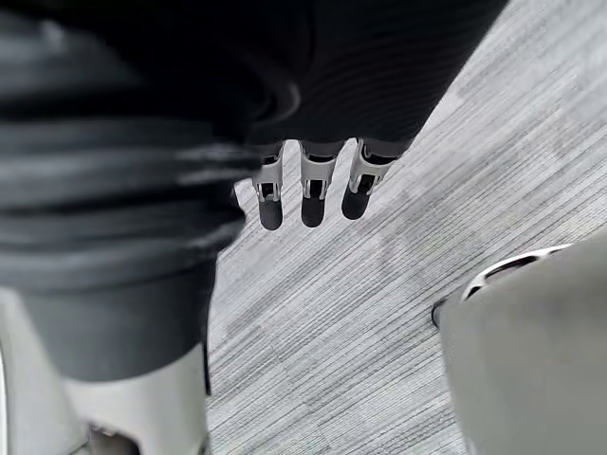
Kindly provide the distance between the point at (597,368) and the point at (187,204). Report lengths in centimeters.
about 21.6 cm
Is the point at (471,116) more than 35 cm from where the picture was taken? Reply YES or NO.
YES
Is the point at (332,342) more remote from the camera than the point at (349,26)? Reply YES or NO.
YES
